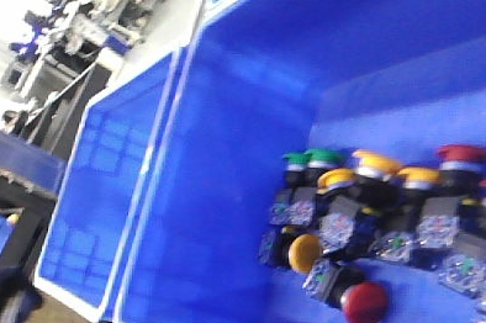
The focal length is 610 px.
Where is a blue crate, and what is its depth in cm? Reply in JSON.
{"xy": [93, 224], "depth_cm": 103.6}
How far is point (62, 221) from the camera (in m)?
1.018
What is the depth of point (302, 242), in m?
0.569
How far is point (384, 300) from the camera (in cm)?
49.1
